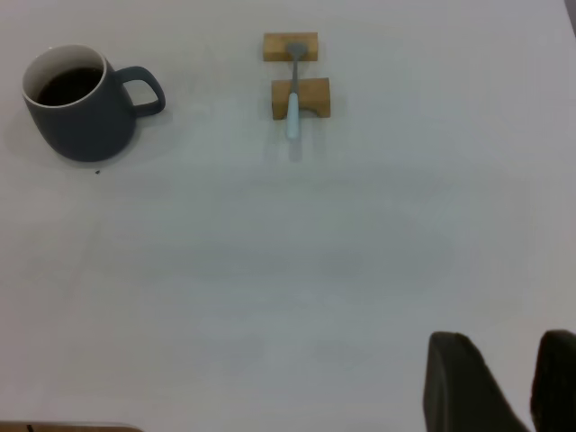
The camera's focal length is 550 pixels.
depth of point (310, 385)
17.7 inches
depth of point (291, 248)
20.0 inches
depth of point (380, 188)
21.1 inches
depth of point (284, 97)
22.1 inches
depth of point (265, 129)
22.7 inches
depth of point (526, 284)
19.0 inches
Camera distance of point (247, 102)?
23.4 inches
